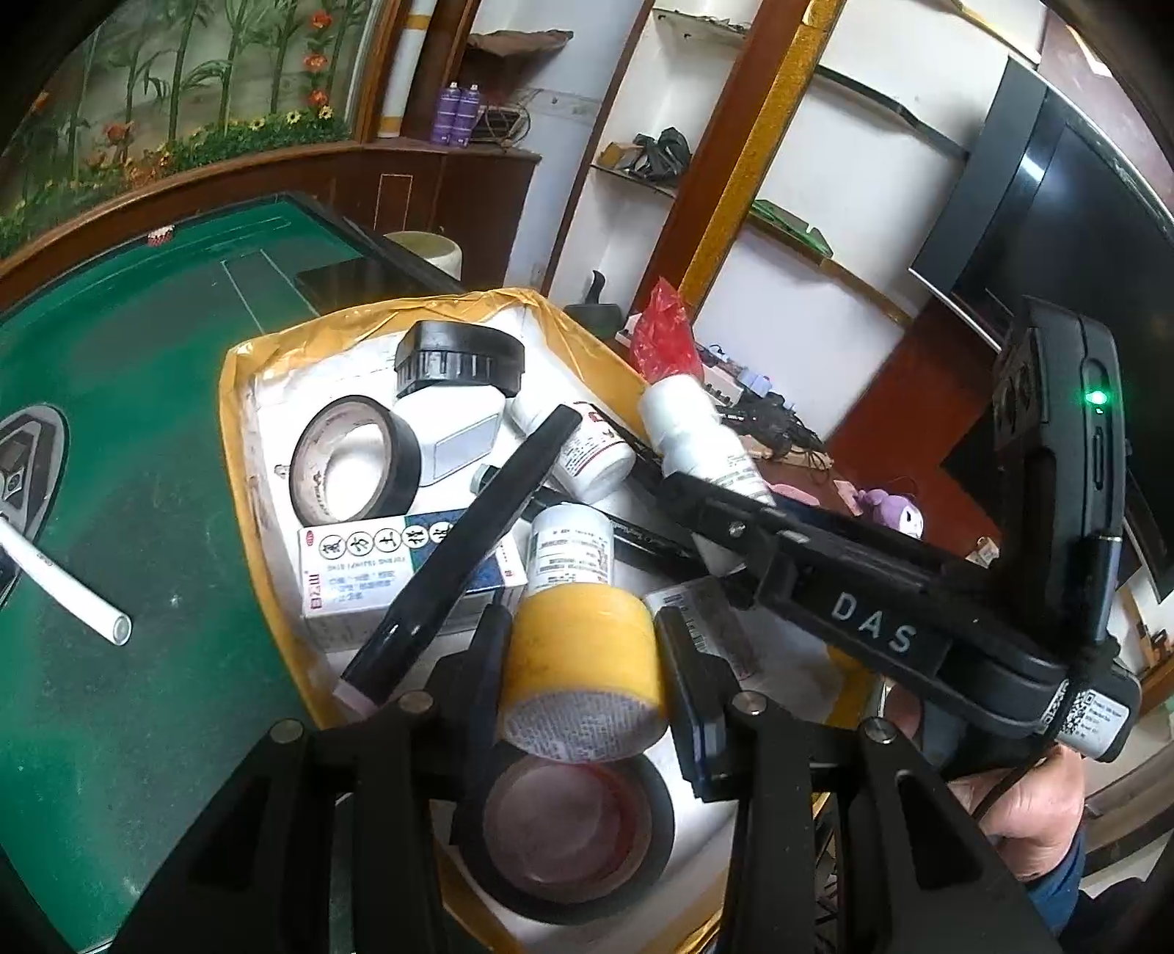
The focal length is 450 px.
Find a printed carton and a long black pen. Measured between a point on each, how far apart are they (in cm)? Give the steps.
Printed carton: at (360, 580), depth ≈ 12.9 cm
Long black pen: at (463, 558), depth ≈ 13.3 cm
Offset in the image plane ≈ 3.5 cm
Depth offset = 13.3 - 12.9 = 0.4 cm
Straight-line distance = √(offset in the image plane² + depth offset²) = √(3.5² + 0.4²) = 3.5 cm
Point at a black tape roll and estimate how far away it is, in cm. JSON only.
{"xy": [566, 830], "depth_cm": 10.2}
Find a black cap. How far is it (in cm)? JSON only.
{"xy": [463, 360], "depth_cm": 18.8}
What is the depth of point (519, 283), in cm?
158.0
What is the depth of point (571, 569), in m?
0.151
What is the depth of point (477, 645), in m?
0.091
